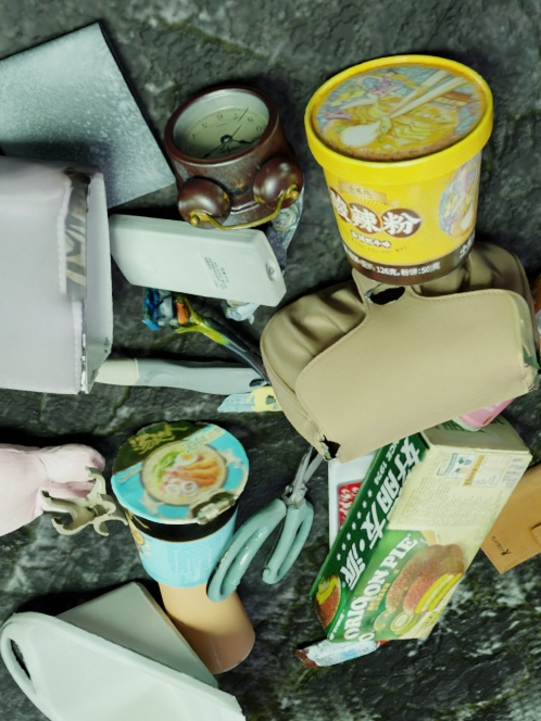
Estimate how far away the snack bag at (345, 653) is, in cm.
105.5
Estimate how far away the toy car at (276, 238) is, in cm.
71.1
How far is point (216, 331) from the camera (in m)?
0.748
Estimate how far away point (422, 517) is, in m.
0.872
